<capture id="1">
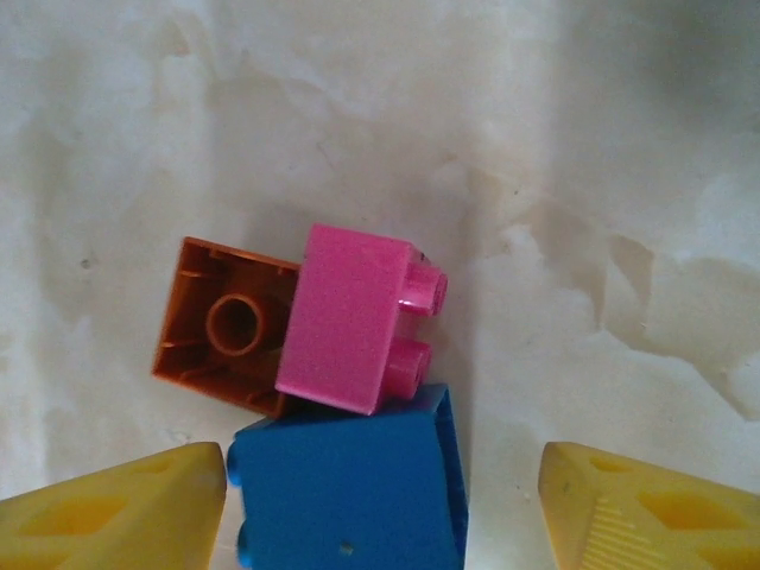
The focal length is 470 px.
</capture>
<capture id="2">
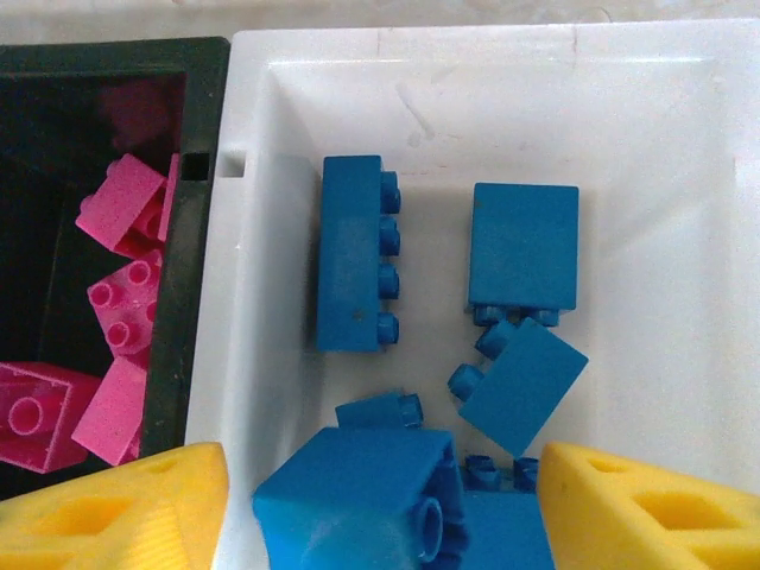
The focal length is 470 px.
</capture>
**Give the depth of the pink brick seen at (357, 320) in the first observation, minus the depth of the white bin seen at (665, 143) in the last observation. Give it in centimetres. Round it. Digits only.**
-3

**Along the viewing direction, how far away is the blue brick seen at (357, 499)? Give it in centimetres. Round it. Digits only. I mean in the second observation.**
10

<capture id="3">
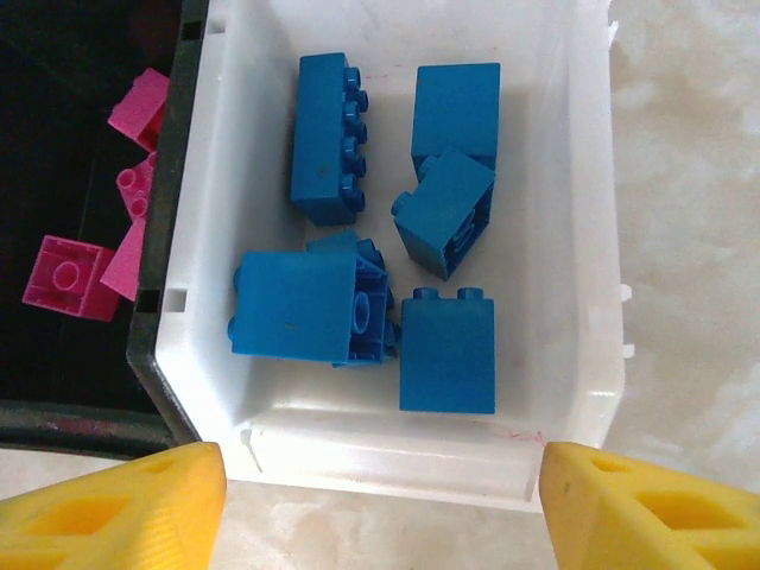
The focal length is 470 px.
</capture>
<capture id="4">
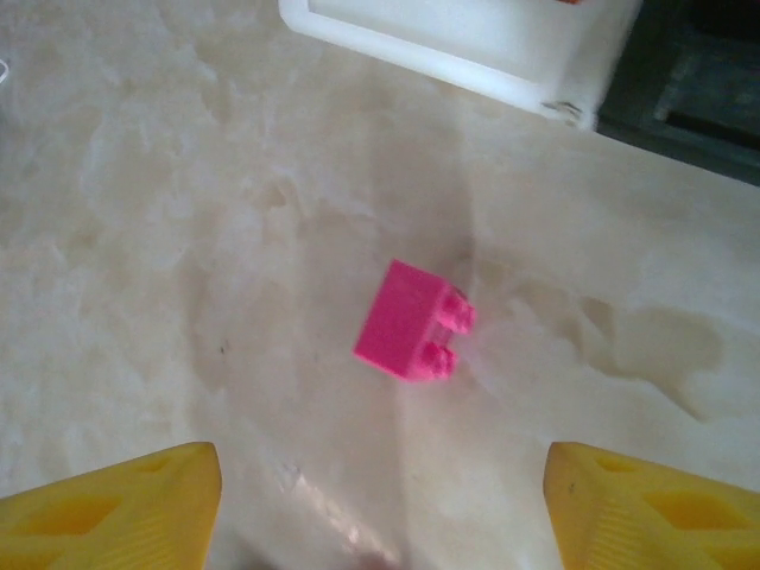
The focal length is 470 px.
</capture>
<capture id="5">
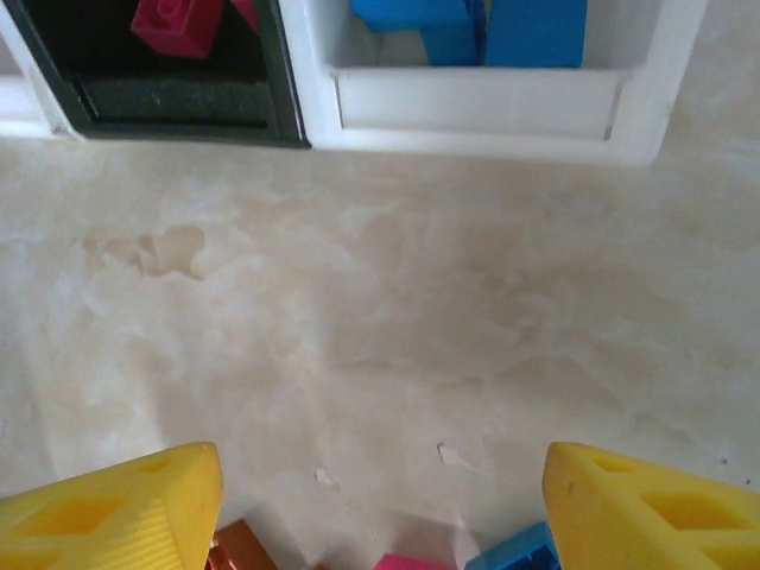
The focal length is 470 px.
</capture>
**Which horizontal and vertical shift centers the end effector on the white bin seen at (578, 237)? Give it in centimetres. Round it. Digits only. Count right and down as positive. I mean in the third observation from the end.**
(+5, -3)

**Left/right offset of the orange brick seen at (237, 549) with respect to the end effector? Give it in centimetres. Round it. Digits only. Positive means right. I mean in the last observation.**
-5

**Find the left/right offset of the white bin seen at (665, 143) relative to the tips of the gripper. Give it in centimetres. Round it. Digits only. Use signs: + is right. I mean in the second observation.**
+7

